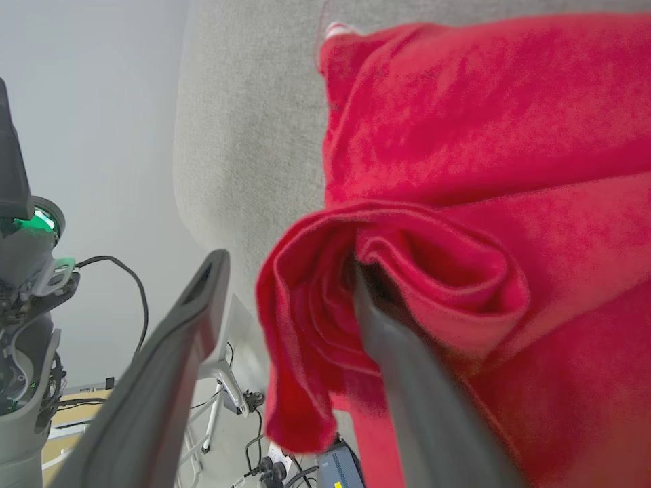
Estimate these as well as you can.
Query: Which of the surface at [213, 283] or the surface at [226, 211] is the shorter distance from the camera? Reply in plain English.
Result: Between the surface at [213, 283] and the surface at [226, 211], the one closer to the camera is the surface at [213, 283].
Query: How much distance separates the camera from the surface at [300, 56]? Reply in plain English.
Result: The distance between the lens and the surface at [300, 56] is 17.9 centimetres.
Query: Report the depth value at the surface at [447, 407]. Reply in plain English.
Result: The depth of the surface at [447, 407] is 6.7 centimetres.
